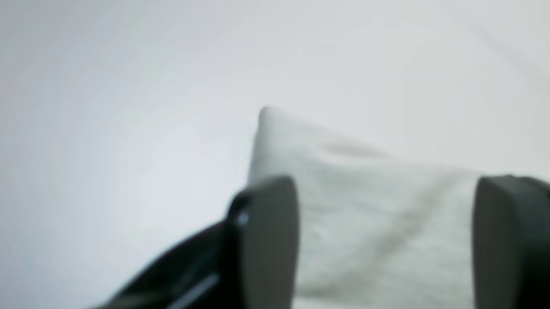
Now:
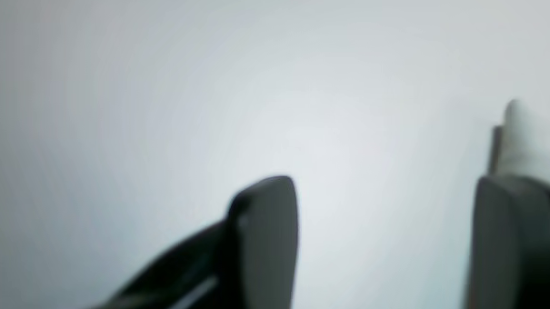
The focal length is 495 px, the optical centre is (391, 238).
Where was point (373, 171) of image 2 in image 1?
[110, 196]
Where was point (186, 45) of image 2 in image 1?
out of view
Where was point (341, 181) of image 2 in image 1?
[75, 211]
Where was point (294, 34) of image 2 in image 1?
[20, 83]
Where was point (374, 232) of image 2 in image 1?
[111, 251]
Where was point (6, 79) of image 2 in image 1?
out of view
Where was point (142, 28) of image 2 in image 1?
out of view
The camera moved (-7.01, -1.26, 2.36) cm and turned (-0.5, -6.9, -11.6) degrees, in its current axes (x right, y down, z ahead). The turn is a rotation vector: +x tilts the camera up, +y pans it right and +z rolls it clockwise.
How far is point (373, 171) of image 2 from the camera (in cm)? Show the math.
In image 1: (110, 196)
Lens distortion: small
Without the rotation = (110, 196) rotated by (0.5, 6.9, 11.6) degrees = (197, 147)
Shift in x = 197 − 373 = -176 px
Pixels from centre = 197 − 391 = -194 px
Depth = (focal length × move right − pixels from centre × move ahead) ÷ shift = (495 × (-7.01) − (-194) × 2.36) ÷ (-176) = (-3469.95 − (-457.84)) ÷ (-176) = -3012.11 ÷ (-176) = 17.1 cm
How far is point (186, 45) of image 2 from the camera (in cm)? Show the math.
In image 1: out of view, so can't triangulate
Depth ≈ 16.5 cm
